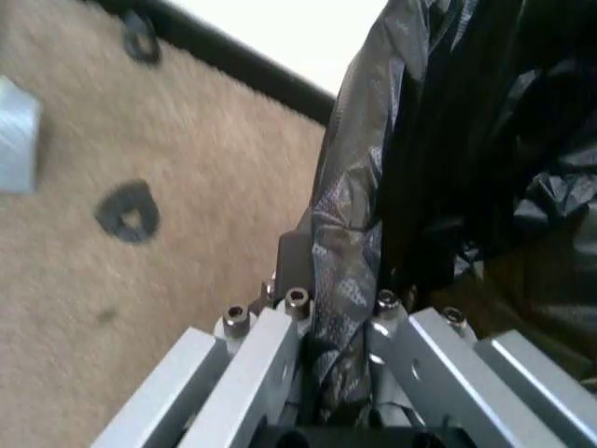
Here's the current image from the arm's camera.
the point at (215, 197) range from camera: 0.404 meters
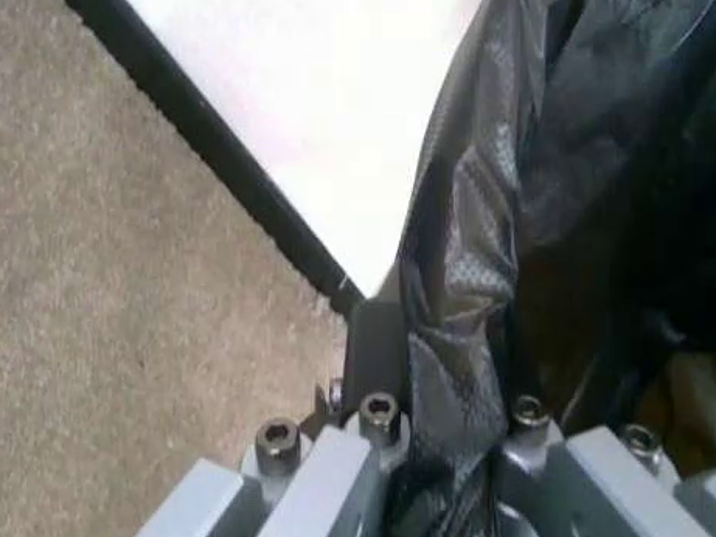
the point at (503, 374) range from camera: 0.094 meters
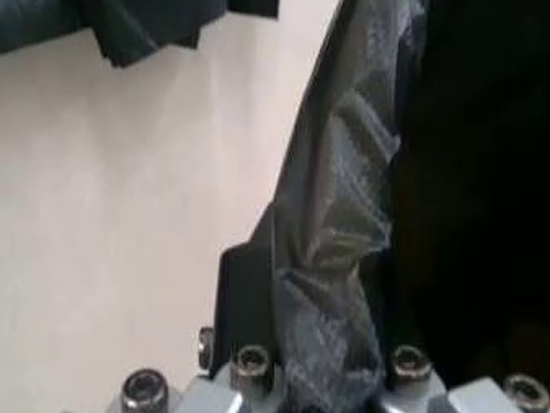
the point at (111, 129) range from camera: 0.405 meters
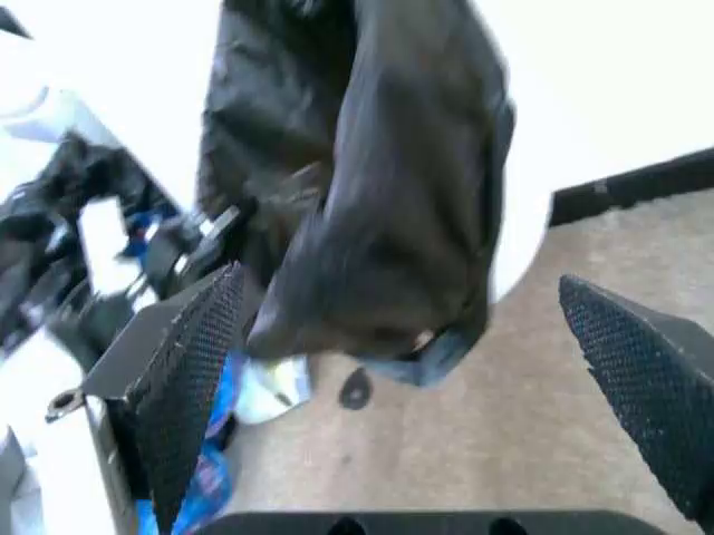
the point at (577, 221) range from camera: 0.582 meters
